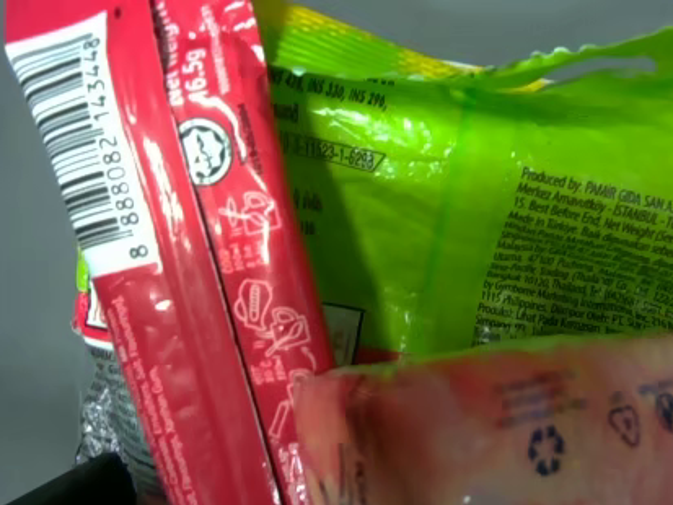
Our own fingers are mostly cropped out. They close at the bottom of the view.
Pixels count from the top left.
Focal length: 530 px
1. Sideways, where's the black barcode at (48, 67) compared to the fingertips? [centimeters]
5.0 centimeters left or so.
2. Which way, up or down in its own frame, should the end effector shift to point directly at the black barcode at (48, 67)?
Move up.
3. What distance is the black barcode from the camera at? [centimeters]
The depth is 7.6 centimeters.
